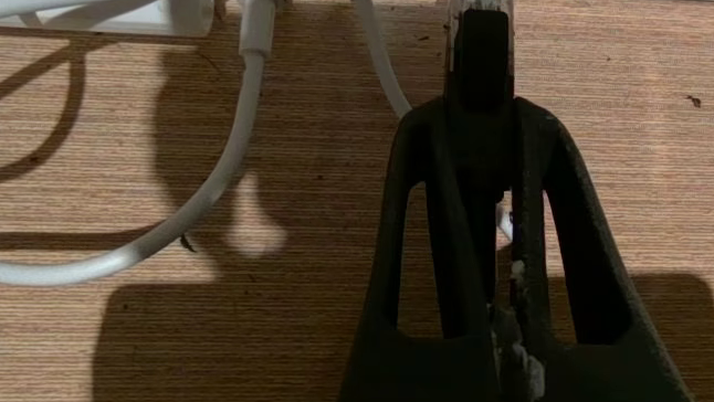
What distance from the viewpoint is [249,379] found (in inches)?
5.12

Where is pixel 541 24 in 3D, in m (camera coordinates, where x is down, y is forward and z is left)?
(-0.039, 0.154, -0.041)

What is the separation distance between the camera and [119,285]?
134 millimetres

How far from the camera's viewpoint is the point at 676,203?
143mm

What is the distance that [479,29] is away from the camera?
12.1 centimetres

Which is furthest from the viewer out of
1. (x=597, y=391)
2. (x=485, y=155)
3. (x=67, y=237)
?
(x=67, y=237)

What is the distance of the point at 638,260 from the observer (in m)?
0.140

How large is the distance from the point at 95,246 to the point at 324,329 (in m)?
0.045

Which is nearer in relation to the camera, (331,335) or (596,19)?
(331,335)

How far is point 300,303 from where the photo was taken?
0.134 m

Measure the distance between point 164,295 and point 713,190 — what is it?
11.2 centimetres

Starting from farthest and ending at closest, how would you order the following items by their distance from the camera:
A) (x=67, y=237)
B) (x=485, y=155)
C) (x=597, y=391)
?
(x=67, y=237) → (x=485, y=155) → (x=597, y=391)

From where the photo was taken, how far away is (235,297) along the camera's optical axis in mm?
134

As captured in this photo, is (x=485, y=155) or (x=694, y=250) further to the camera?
(x=694, y=250)

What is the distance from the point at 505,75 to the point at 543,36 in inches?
1.50

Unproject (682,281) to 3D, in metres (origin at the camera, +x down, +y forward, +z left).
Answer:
(0.016, 0.139, -0.065)

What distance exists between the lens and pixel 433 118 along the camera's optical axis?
0.119 metres

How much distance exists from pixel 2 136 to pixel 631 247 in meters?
0.125

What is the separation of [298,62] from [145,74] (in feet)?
0.101

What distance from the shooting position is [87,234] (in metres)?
0.137

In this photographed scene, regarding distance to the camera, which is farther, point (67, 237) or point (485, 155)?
point (67, 237)

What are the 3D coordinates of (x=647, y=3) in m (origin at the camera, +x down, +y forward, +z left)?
(-0.045, 0.155, -0.066)

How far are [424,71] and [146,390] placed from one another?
81 millimetres
